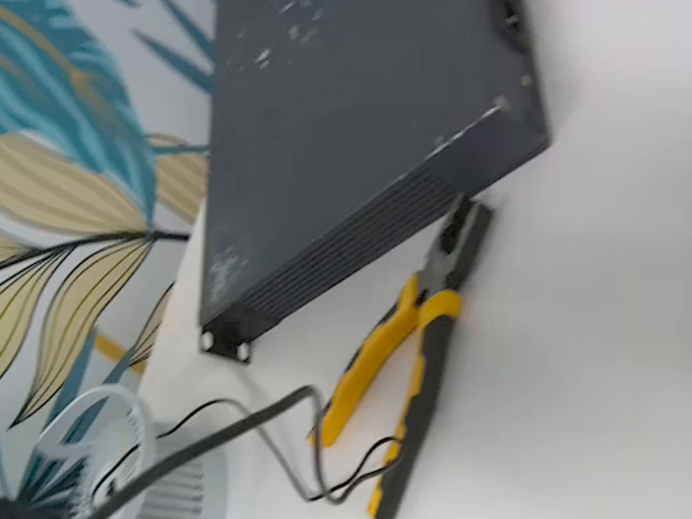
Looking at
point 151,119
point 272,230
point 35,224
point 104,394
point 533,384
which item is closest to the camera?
point 533,384

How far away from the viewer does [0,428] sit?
68.3 centimetres

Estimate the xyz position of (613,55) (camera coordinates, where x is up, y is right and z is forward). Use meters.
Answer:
(0.096, 0.138, 0.354)

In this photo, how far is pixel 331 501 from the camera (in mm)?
411

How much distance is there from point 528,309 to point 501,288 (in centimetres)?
2.4

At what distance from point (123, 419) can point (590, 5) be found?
405 millimetres

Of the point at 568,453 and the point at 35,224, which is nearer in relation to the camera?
the point at 568,453

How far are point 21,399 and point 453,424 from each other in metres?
0.506

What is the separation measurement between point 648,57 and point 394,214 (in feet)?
0.510

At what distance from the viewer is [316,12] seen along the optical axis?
52.5 cm

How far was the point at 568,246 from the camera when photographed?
1.106 feet

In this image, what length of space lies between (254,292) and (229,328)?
0.055 metres

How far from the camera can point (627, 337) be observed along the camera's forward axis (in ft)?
0.965

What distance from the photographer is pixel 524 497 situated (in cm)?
30.8

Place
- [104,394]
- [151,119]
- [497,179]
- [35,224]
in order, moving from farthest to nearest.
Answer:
[151,119] > [35,224] > [104,394] > [497,179]

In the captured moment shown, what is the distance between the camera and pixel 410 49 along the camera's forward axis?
16.43 inches

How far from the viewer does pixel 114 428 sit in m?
0.519

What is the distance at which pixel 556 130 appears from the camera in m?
0.368

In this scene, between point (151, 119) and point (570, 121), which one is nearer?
point (570, 121)

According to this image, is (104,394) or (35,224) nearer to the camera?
(104,394)

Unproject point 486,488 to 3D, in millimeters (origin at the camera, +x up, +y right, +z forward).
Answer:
(-107, 71, 327)

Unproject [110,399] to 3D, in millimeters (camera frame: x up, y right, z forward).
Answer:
(-107, -186, 556)

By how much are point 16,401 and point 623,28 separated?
620mm
